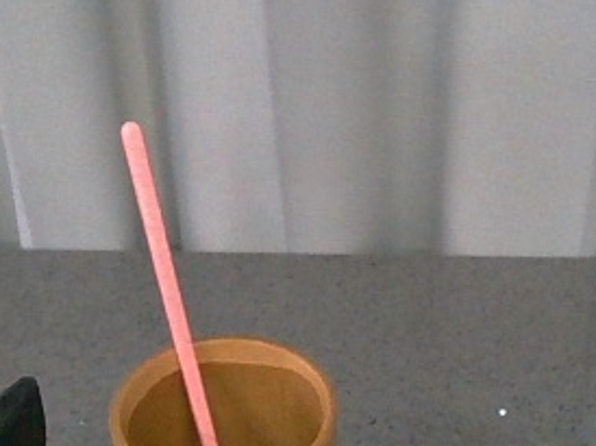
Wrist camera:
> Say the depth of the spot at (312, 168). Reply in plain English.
Close to 60.3 cm.
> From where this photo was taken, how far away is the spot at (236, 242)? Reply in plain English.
Approximately 63.8 cm.
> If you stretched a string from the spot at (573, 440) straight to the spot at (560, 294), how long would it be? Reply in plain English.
~13.7 cm
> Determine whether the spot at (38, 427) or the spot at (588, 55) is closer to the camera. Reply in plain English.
The spot at (38, 427) sits closer.
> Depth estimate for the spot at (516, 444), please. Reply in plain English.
I'd estimate 46.7 cm.
